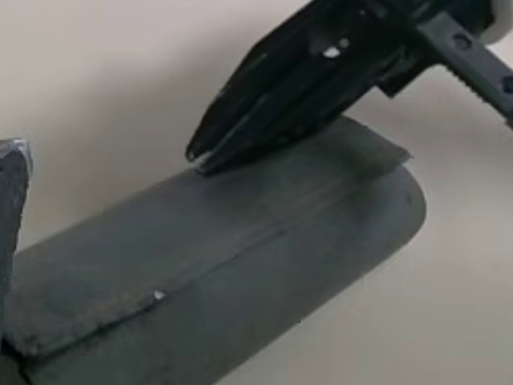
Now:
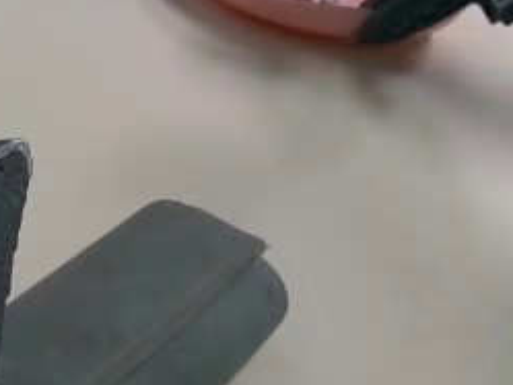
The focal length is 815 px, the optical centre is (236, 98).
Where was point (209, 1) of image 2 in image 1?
out of view
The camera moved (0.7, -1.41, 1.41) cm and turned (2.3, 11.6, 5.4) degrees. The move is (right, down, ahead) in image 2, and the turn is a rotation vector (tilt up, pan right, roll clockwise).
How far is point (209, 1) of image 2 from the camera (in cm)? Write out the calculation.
Match in image 1: out of view, so can't triangulate
Estimated depth ≈ 51.1 cm
